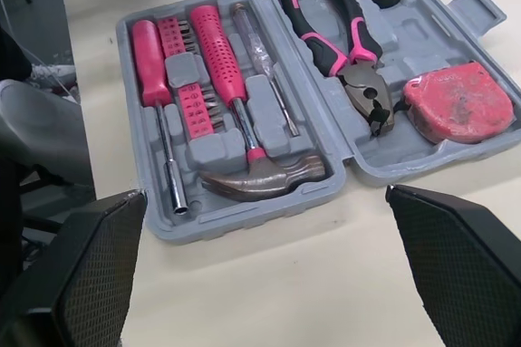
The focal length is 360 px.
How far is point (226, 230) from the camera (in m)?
0.210
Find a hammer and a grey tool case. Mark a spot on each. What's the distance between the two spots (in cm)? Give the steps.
Hammer: pixel (268, 179), depth: about 21.4 cm
Grey tool case: pixel (423, 34), depth: about 26.8 cm
Difference in the image plane: about 16.3 cm
Depth difference = 26.8 - 21.4 = 5.4 cm
Distance = sqrt(difference in the image plane^2 + depth difference^2) = sqrt(16.3^2 + 5.4^2) = 17.2 cm
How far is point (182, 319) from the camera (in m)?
0.193
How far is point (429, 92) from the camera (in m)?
0.231
